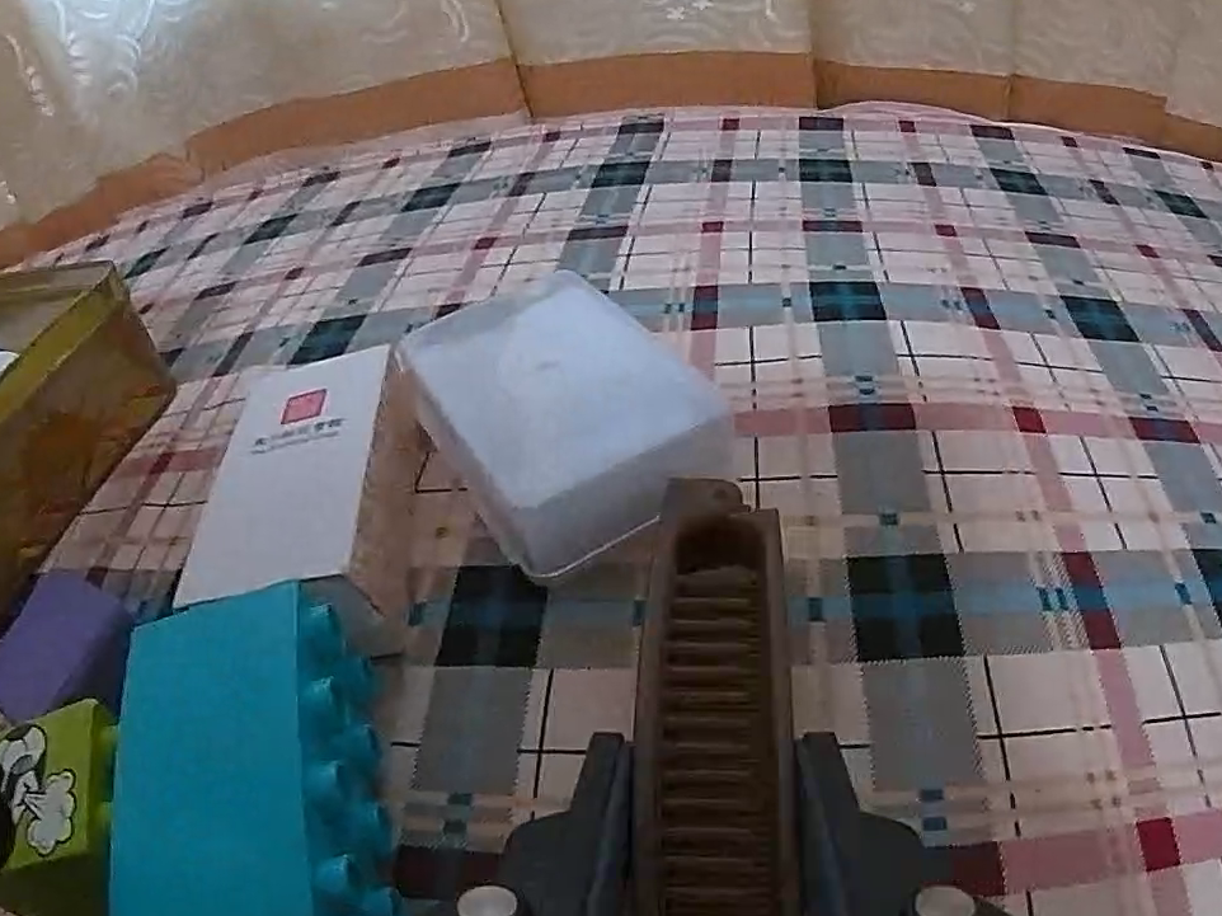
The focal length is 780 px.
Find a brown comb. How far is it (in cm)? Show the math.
Location: (718, 710)
Endpoints: (632, 754), (792, 747)
Apparent size = √((792 − 632)² + (754 − 747)²) = 160 px
Physical size ≈ 2.4 cm
Distance = focal length × physical size / apparent size = 780 × 2.4 / 160 = 11.7 cm
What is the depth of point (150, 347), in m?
0.203
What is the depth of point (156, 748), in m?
0.101
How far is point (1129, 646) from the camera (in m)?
0.142
